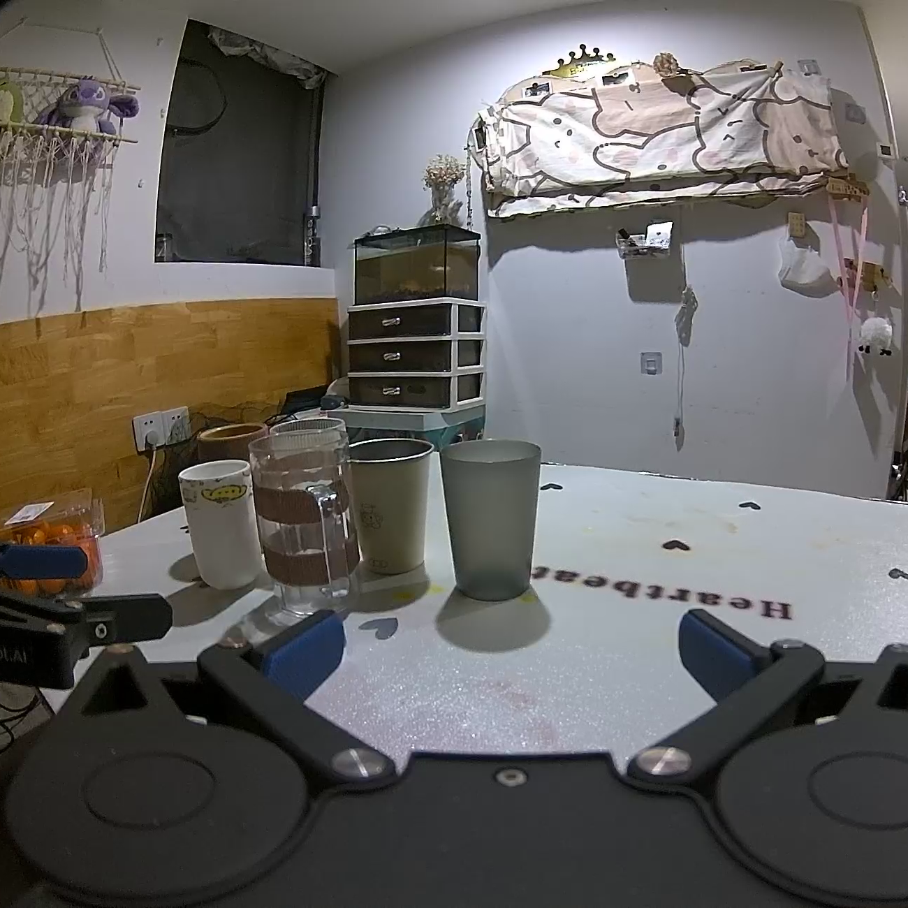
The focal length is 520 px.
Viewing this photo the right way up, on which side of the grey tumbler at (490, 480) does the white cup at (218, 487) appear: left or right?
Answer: Left
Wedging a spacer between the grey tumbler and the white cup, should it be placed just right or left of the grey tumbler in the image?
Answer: Left
